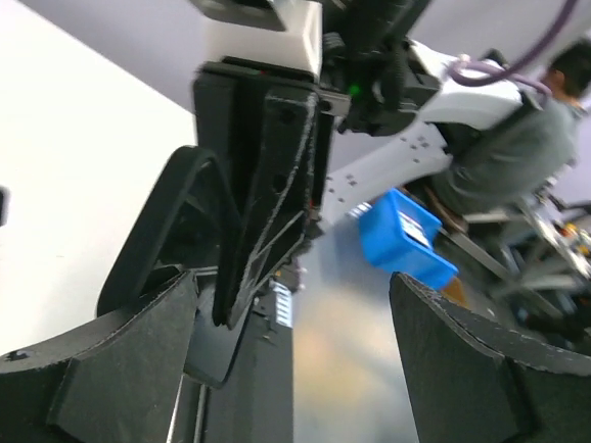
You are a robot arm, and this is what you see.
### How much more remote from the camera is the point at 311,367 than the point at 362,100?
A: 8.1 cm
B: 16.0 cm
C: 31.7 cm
C

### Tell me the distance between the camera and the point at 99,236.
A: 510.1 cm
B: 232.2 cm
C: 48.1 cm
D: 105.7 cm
C

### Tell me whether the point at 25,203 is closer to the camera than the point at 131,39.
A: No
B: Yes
B

